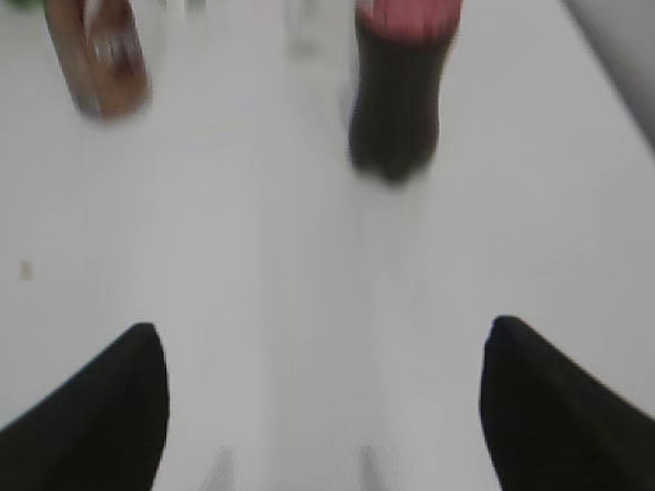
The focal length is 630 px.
Depth to the cola bottle near [401, 67], please. No need to be exact.
=> 36 centimeters
What is the distance between the camera and the surface at [616, 410]? No need to be exact.
=> 9 centimeters
I want to know how far the surface at [552, 34] is from the camera. No need to be exact.
=> 54 centimeters
How far does the surface at [335, 224] lie from the point of view of this shot? No need to be exact.
=> 40 centimeters
Next, the distance between the surface at [616, 410] and the cola bottle near [401, 67]. No need to be exact.
=> 30 centimeters
So how far is the surface at [266, 281] from the surface at [552, 34]? No need to be exact.
=> 35 centimeters
